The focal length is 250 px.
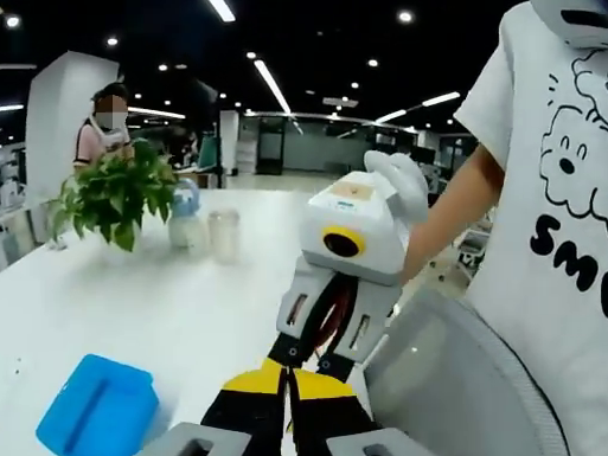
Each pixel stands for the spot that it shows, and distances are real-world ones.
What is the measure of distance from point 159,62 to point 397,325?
14.771ft

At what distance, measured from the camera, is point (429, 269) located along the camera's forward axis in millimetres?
3198

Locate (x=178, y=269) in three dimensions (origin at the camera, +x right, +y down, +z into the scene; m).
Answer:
(-0.319, 0.103, 0.577)

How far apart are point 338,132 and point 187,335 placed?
5.82m

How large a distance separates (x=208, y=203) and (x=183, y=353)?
1.00 metres

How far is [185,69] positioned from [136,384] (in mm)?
4535

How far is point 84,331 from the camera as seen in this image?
306 millimetres

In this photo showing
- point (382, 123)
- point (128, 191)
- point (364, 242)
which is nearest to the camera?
point (364, 242)

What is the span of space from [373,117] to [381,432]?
623.7 centimetres

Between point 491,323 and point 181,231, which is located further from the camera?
point 181,231

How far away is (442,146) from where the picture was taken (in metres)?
5.38

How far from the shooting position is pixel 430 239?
257 mm

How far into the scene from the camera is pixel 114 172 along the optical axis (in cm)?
46.0

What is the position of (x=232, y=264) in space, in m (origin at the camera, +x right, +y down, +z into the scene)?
(-0.183, 0.094, 0.627)

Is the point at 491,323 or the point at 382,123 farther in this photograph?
the point at 382,123

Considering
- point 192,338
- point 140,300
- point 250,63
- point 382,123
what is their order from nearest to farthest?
point 192,338 → point 140,300 → point 250,63 → point 382,123

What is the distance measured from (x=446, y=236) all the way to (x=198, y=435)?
30.0 centimetres

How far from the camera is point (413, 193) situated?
0.444 ft

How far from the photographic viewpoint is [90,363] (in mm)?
213

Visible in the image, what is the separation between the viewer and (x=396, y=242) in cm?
13.3

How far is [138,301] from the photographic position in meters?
0.43

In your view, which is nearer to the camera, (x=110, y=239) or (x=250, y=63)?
(x=110, y=239)

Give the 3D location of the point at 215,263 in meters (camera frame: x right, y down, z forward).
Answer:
(-0.232, 0.092, 0.624)
